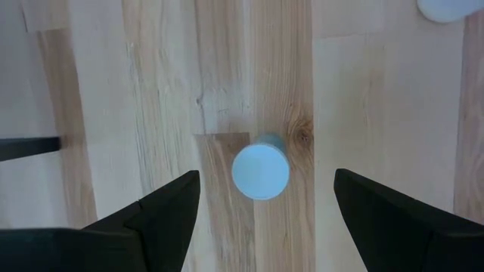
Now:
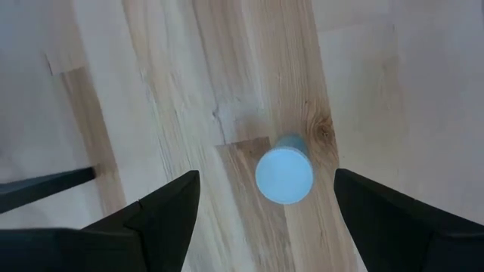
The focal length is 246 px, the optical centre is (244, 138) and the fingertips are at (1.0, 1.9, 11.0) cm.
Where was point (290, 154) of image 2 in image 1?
[270, 151]
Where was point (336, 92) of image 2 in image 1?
[321, 99]
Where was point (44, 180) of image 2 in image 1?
[6, 144]
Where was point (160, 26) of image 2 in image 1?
[156, 2]
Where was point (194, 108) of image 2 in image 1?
[179, 91]
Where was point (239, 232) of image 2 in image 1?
[205, 224]
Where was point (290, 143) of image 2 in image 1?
[270, 141]
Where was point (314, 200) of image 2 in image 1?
[284, 200]
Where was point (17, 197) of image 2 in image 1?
out of view
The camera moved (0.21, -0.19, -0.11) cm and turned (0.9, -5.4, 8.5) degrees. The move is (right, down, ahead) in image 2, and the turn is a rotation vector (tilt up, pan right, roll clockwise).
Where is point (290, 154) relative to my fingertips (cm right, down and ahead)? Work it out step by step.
Same point in image 1: (270, 151)
Lens distortion: small
Without the rotation = (270, 151) rotated by (-0.9, 5.4, -8.5) degrees = (296, 149)
Parallax in x = 296 - 290 = 6 px, too small to triangulate
Estimated depth ~ 10.9 cm
Right of the camera = (x - centre x) * depth / focal length = (290 - 244) * 10.9 / 246 = 2.0 cm
Down from the camera = (y - centre y) * depth / focal length = (154 - 138) * 10.9 / 246 = 0.7 cm
Offset = (right, down, depth) - fingertips = (2.0, 0.7, 10.9) - (1.0, 1.9, 11.0) = (1.0, -1.2, -0.1) cm
Is that point where the fingertips would close? maybe
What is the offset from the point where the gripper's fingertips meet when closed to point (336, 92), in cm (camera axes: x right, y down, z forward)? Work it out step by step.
Same point in image 1: (321, 99)
Lens distortion: small
Without the rotation = (321, 99) rotated by (-0.9, 5.4, -8.5) degrees = (340, 89)
Parallax in x = 340 - 336 = 4 px, too small to triangulate
Estimated depth ~ 15.9 cm
Right of the camera = (x - centre x) * depth / focal length = (336 - 244) * 15.9 / 246 = 5.9 cm
Down from the camera = (y - centre y) * depth / focal length = (92 - 138) * 15.9 / 246 = -3.0 cm
Offset = (right, down, depth) - fingertips = (5.9, -3.0, 15.9) - (1.0, 1.9, 11.0) = (4.9, -4.9, 4.9) cm
Is that point where the fingertips would close? no
